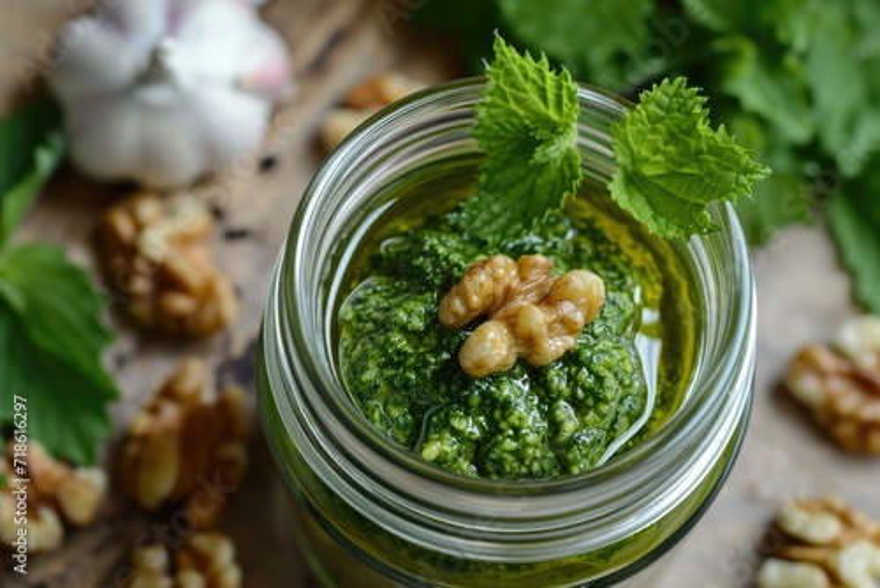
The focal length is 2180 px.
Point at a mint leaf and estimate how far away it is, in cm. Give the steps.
Pixel: (523, 147)
Opposite edges: (507, 238), (542, 57)
Size in the image = √((542 - 507)² + (238 - 57)²) = 184 px
Actual size ≈ 3.4 cm
Depth = focal length · actual size / size in the image = 2180 · 3.4 / 184 = 40.3 cm
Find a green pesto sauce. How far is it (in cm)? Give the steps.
Pixel: (521, 395)
Opposite edges: (338, 345), (690, 345)
Size in the image = 690 - 338 = 352 px
Actual size ≈ 6.5 cm
Depth = focal length · actual size / size in the image = 2180 · 6.5 / 352 = 40.3 cm
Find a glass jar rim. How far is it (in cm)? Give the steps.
Pixel: (507, 493)
Opposite edges: (278, 303), (722, 419)
Size in the image = √((722 - 278)² + (419 - 303)²) = 459 px
Actual size ≈ 8.0 cm
Depth = focal length · actual size / size in the image = 2180 · 8.0 / 459 = 38.0 cm
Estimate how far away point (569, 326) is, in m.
0.393
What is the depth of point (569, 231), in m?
0.428
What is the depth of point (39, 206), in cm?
51.4
